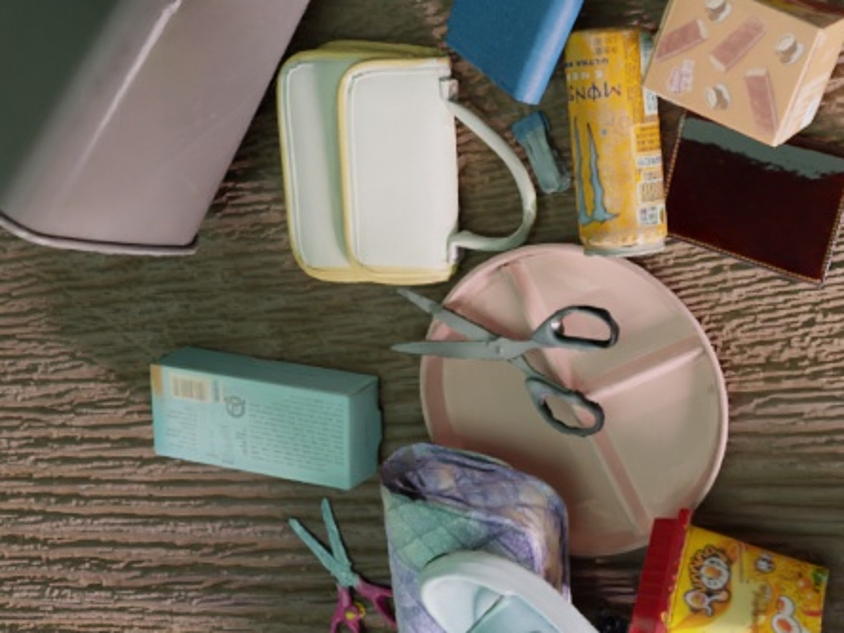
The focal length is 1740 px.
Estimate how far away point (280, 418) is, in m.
1.28
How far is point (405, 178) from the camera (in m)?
1.17
